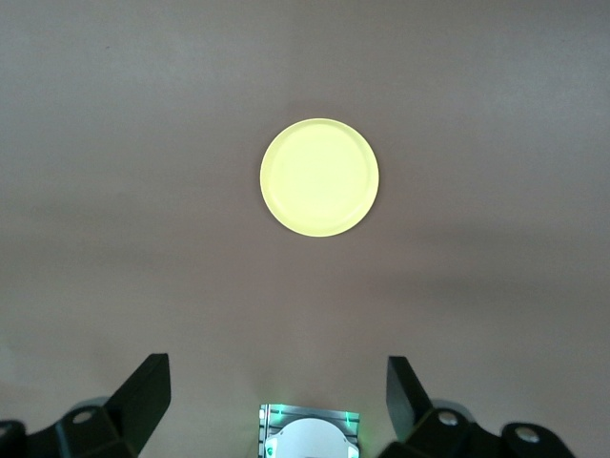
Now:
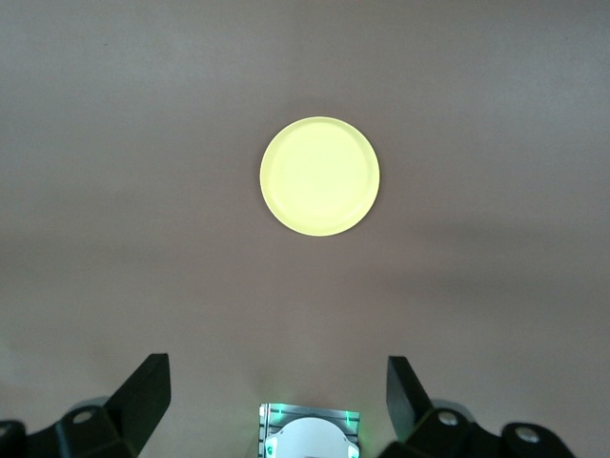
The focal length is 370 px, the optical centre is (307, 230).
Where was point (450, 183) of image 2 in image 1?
[449, 184]
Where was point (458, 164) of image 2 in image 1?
[457, 165]
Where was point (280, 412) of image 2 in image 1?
[280, 413]
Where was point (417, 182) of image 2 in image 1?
[416, 183]
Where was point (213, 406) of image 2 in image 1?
[213, 407]
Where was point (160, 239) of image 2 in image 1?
[161, 239]
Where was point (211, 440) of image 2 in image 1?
[211, 441]
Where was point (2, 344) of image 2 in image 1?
[3, 345]
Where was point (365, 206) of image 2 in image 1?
[364, 207]
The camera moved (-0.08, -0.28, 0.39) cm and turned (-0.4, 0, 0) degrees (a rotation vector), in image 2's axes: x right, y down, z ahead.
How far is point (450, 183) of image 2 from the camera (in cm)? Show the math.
In image 1: (449, 184)
Lens distortion: small
With the camera's turn undone = (449, 184) rotated by (0.4, 0, 0) degrees = (449, 181)
Disparity in y = 181 - 183 = -2 px, too small to triangulate
Estimated depth ≈ 57.5 cm
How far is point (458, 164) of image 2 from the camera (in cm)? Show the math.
In image 1: (457, 165)
Lens distortion: small
With the camera's turn undone = (457, 165) rotated by (0.4, 0, 0) degrees = (457, 162)
Disparity in y = 162 - 164 = -2 px, too small to triangulate
Estimated depth ≈ 56.7 cm
